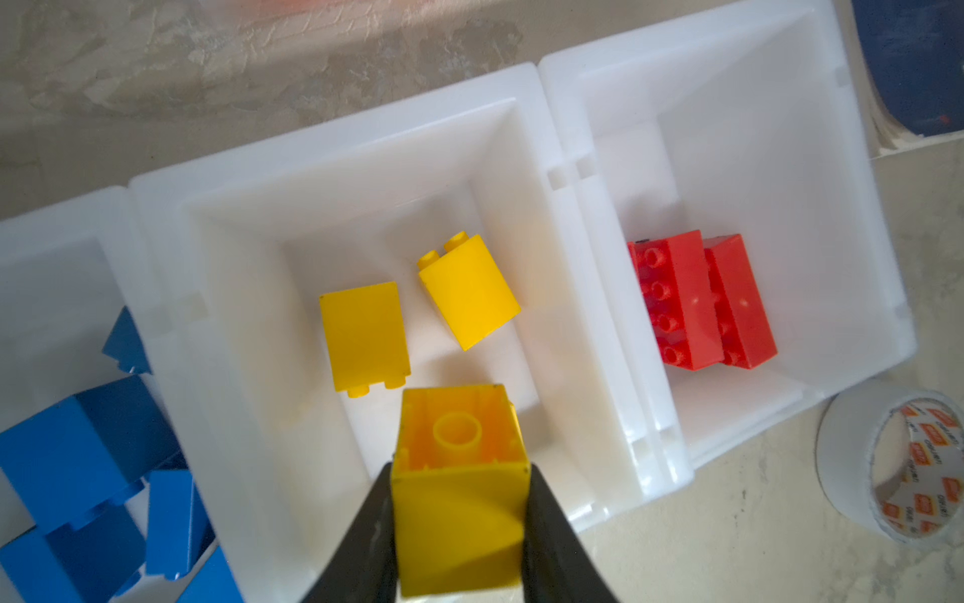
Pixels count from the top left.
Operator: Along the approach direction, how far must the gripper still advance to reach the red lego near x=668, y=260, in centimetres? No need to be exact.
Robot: 10 centimetres.
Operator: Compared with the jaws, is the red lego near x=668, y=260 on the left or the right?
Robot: Right.
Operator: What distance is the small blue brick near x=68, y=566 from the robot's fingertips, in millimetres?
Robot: 159 millimetres.
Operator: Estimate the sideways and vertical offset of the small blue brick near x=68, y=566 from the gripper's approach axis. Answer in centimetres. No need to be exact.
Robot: Left by 15 centimetres; down by 6 centimetres.
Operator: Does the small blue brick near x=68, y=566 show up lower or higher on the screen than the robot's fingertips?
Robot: Lower.
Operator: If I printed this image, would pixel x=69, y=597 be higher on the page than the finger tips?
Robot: No.
